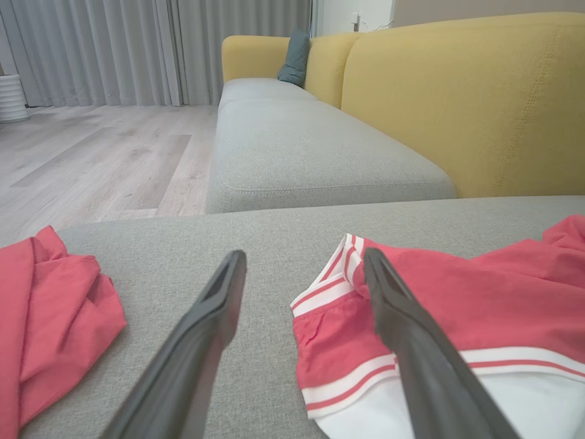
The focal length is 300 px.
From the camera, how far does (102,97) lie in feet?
10.825

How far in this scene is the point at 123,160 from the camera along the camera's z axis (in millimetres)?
1727

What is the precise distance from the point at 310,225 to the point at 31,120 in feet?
10.860

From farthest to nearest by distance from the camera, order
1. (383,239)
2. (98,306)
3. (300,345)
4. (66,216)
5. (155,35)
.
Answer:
(155,35) > (66,216) > (383,239) > (98,306) > (300,345)

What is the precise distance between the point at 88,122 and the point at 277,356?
3081 mm

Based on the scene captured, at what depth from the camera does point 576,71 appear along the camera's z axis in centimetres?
52.1

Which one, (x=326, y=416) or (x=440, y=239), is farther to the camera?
(x=440, y=239)

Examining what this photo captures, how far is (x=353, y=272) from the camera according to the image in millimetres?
219

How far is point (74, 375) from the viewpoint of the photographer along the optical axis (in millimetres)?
185

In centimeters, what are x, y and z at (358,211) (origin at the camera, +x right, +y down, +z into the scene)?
(9.5, -1.1, 42.8)

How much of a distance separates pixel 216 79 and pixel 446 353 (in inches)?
150.82

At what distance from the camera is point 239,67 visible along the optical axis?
2.612m

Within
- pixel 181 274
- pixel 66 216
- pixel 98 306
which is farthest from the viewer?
pixel 66 216

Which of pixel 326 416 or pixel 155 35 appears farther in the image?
pixel 155 35

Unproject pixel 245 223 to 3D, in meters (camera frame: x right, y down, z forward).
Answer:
(-0.061, 0.006, 0.396)

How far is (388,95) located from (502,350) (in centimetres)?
106.2

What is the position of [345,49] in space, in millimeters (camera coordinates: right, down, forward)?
(275, -875, 1544)

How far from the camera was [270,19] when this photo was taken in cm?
325.9

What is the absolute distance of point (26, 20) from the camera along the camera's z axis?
113.15 inches

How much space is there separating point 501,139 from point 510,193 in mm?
123

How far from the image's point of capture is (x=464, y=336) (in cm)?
18.9

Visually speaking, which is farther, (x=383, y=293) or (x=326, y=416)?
(x=326, y=416)

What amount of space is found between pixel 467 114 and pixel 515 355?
0.672m
